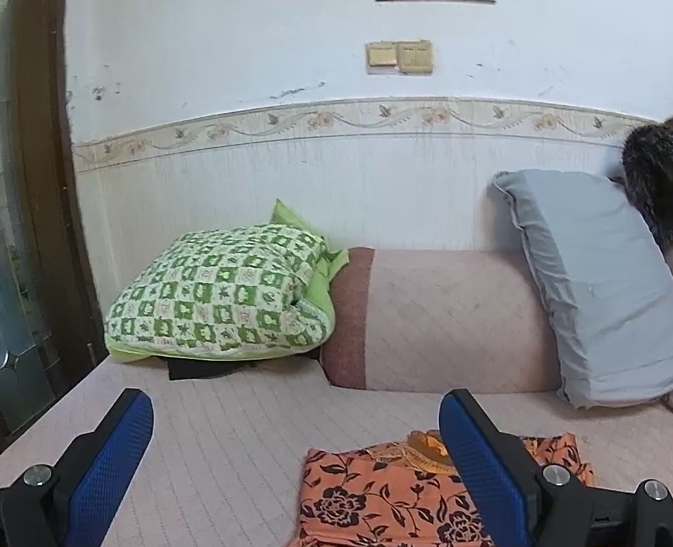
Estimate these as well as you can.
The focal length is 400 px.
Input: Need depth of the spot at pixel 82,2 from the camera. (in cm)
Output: Approx. 93.4 cm
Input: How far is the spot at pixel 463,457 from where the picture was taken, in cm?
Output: Approx. 9.7 cm
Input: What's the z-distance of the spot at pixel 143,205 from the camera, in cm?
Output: Approx. 117.4 cm
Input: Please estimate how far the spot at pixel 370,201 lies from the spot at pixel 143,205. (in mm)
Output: Approx. 726 mm
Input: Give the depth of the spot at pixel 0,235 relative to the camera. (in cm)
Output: Approx. 80.8 cm
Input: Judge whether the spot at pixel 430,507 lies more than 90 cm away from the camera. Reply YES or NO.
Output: NO
